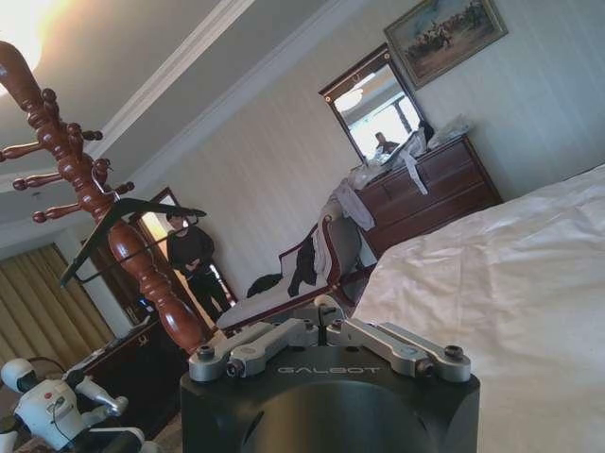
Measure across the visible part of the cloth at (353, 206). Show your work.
Physical size ≈ 49.3 cm
Endpoints: (338, 185), (369, 229)
Apparent size = √((369 - 338)² + (229 - 185)²) = 54 px
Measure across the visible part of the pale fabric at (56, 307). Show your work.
Physical size ≈ 147.0 cm
Endpoints: (56, 250), (56, 359)
Apparent size = 359 - 250 = 109 px
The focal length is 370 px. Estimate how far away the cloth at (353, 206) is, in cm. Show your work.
Depth = focal length · physical size / apparent size = 370 · 49.3 / 54 = 337.8 cm
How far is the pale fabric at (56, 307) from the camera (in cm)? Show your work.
Depth = focal length · physical size / apparent size = 370 · 147.0 / 109 = 499.0 cm
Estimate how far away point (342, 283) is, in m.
3.476
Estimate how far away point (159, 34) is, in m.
2.687
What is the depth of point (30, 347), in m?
4.349
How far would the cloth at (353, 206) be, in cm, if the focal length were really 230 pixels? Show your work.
Depth = focal length · physical size / apparent size = 230 · 49.3 / 54 = 210.0 cm
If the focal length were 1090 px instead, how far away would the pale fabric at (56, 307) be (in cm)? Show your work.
Depth = focal length · physical size / apparent size = 1090 · 147.0 / 109 = 1470.0 cm
